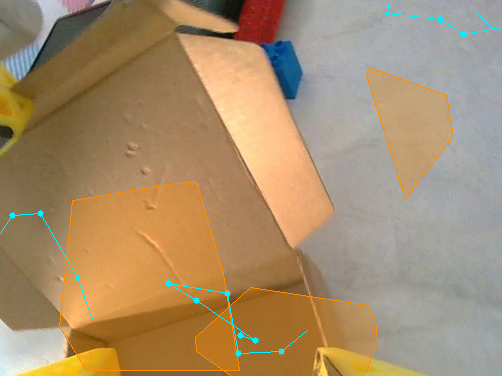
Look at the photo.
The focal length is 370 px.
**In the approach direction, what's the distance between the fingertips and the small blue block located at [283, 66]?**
It's 27.3 cm.

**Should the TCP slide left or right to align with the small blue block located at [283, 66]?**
right

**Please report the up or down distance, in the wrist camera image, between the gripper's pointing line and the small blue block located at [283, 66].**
5.7 cm up in the wrist view.

